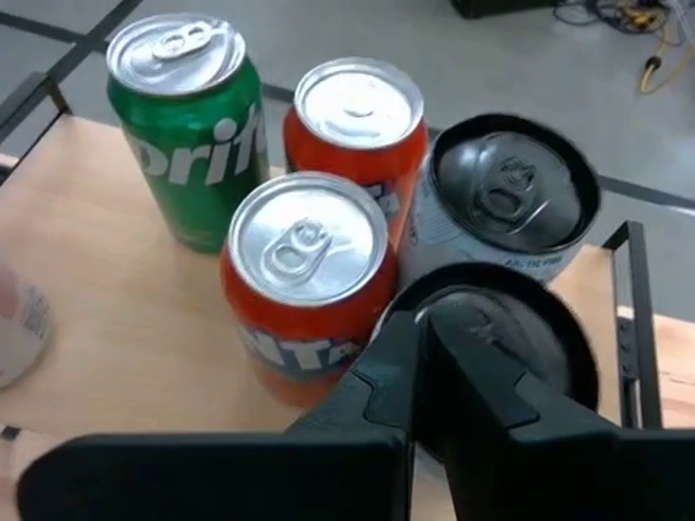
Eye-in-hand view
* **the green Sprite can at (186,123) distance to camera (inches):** 8
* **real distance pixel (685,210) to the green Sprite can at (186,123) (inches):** 76
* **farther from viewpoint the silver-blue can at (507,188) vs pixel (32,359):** pixel (32,359)
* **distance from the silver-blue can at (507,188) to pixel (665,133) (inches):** 85
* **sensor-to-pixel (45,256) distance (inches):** 11
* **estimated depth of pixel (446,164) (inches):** 6
